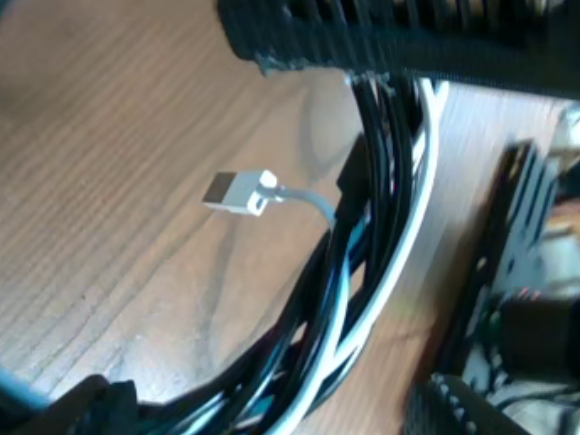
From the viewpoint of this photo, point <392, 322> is 38.1 cm away.
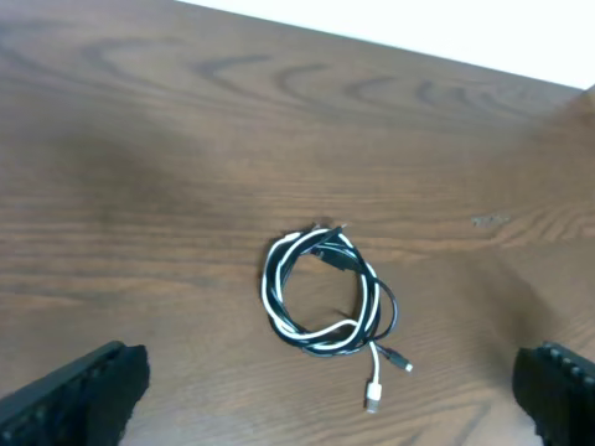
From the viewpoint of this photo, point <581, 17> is 65.7 cm away.
